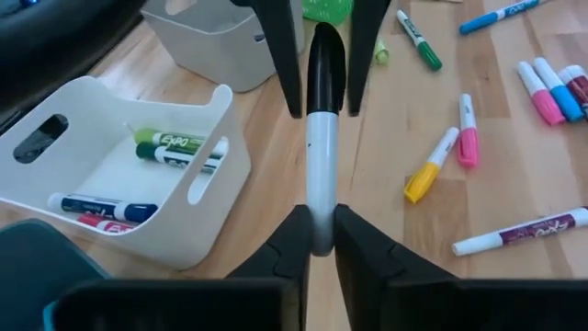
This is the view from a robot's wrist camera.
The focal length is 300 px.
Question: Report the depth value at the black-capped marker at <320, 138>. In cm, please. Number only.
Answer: 10.3

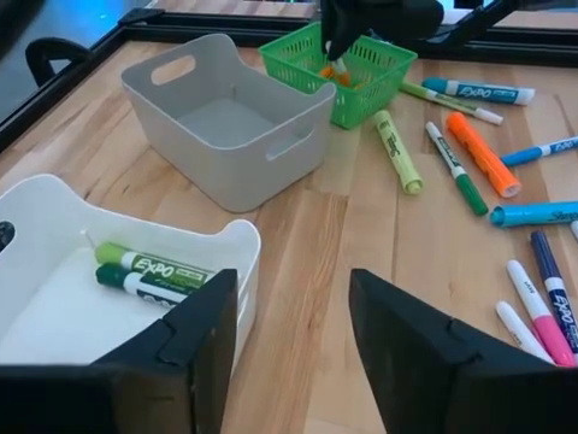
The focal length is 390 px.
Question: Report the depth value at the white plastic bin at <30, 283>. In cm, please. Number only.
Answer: 29.3

